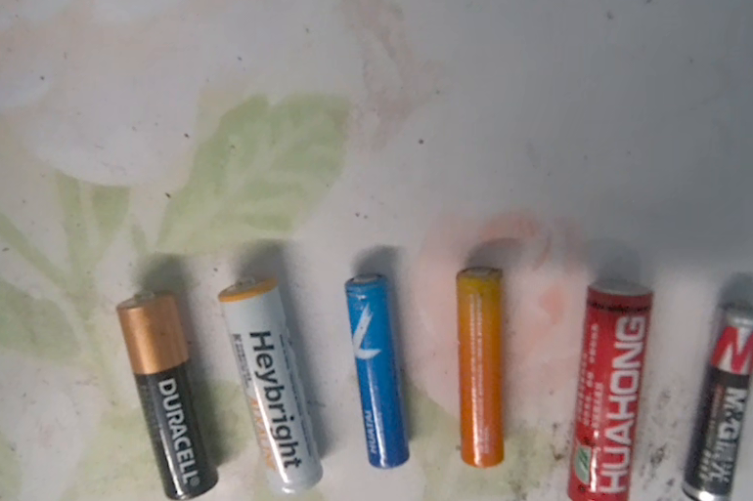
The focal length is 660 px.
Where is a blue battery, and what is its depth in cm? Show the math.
Position in the image: (369, 292)
Opposite edges: (366, 276), (388, 468)
Size in pixels = √((388 − 366)² + (468 − 276)²) = 193 px
Actual size ≈ 4.4 cm
Distance from the camera = focal length × actual size / size in pixels = 660 × 4.4 / 193 = 15.0 cm
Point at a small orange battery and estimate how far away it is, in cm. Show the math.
Position in the image: (480, 283)
Opposite edges: (479, 267), (483, 467)
Size in pixels = √((483 − 479)² + (467 − 267)²) = 200 px
Actual size ≈ 4.4 cm
Distance from the camera = focal length × actual size / size in pixels = 660 × 4.4 / 200 = 14.5 cm
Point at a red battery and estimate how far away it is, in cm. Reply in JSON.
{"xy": [610, 386], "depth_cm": 14.2}
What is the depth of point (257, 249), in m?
0.159
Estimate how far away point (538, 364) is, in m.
0.156
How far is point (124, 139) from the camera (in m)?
0.157
